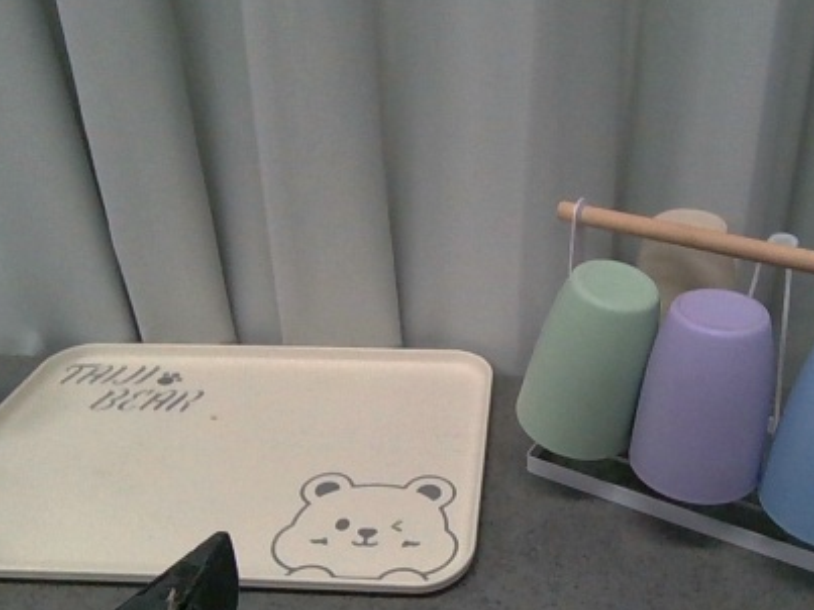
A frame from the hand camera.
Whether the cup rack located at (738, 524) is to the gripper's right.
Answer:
Yes.
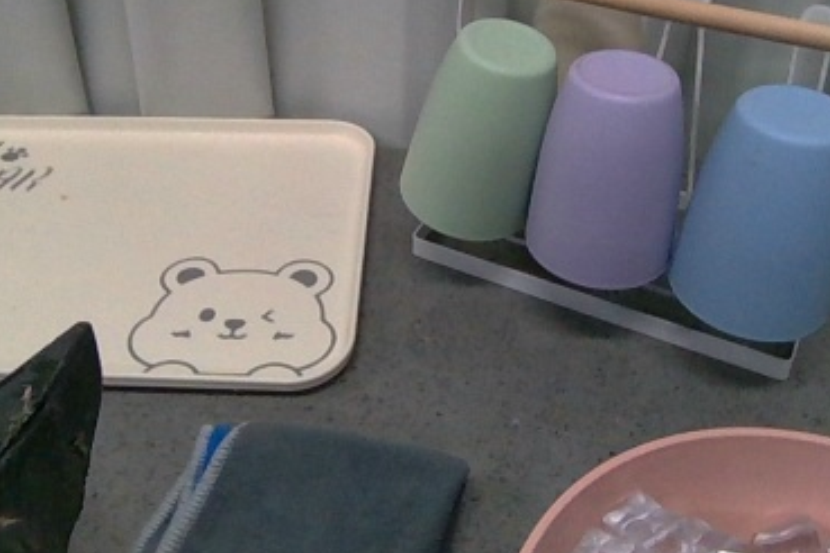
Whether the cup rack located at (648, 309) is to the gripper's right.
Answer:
Yes.
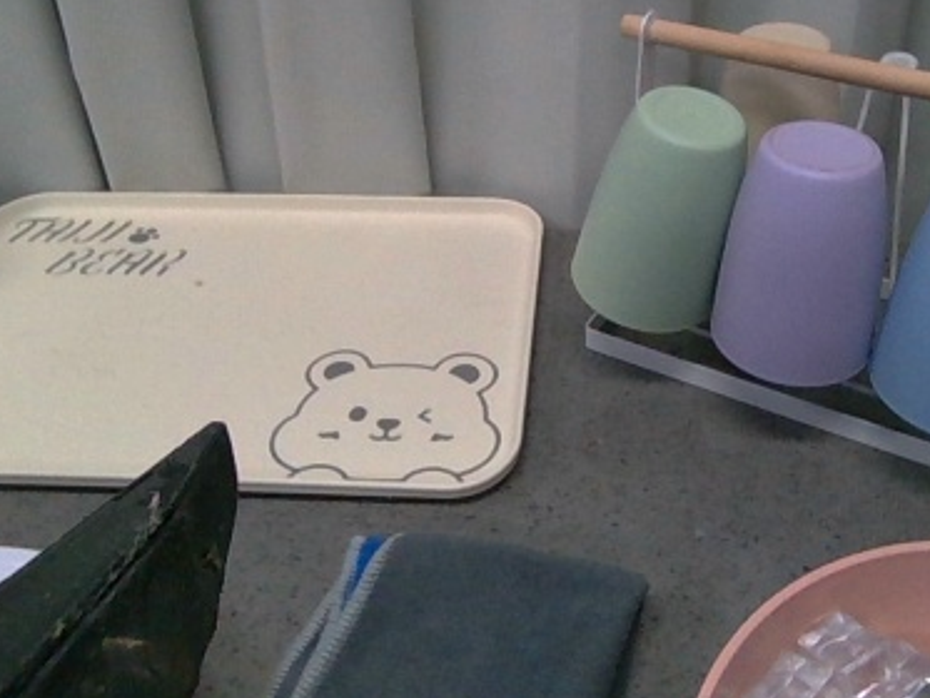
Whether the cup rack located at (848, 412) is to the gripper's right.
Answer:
Yes.
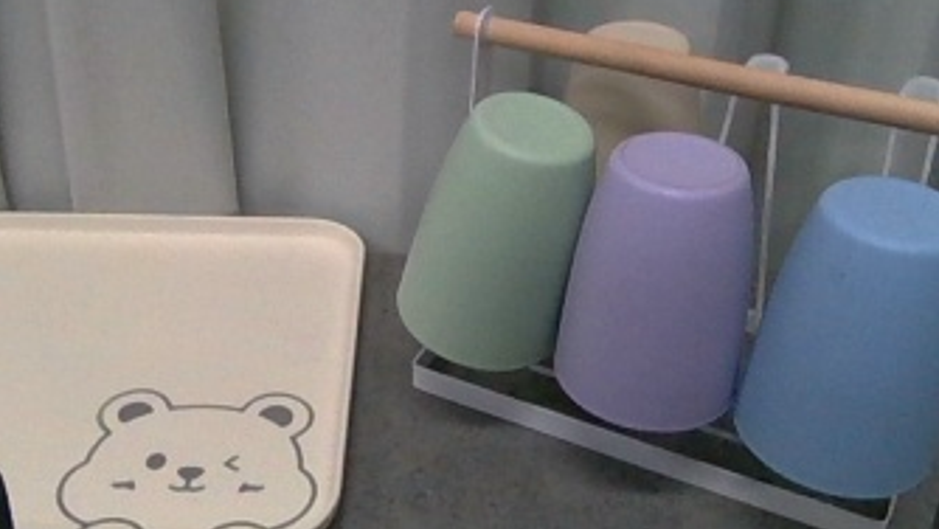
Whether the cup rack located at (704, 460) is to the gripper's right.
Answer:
Yes.
